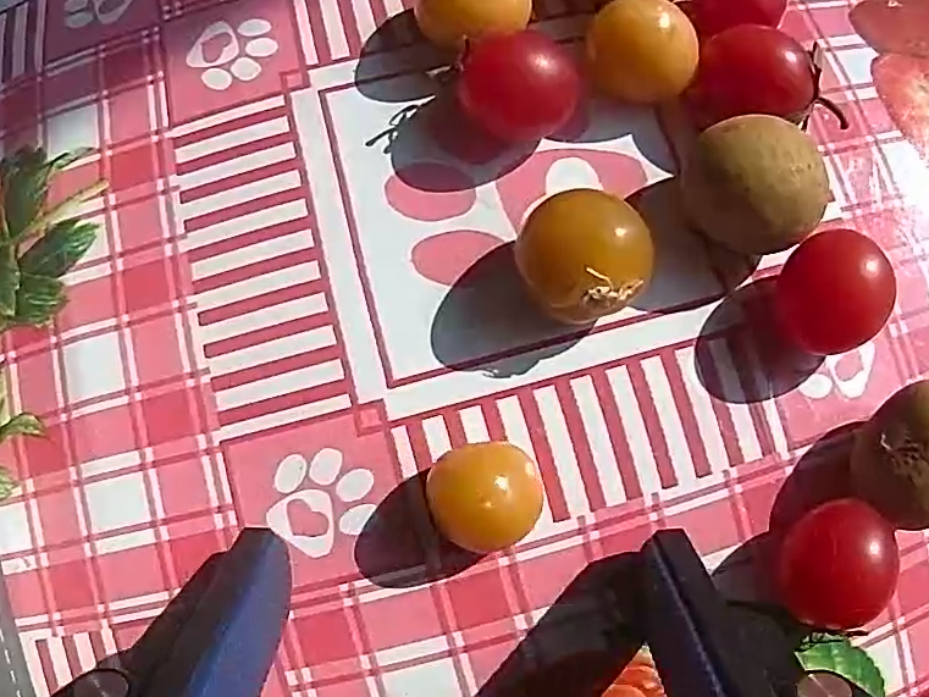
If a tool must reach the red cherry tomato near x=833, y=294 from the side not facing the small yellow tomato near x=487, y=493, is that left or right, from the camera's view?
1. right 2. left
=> 1
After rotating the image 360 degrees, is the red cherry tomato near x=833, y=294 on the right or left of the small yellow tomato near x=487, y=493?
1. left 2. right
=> 2
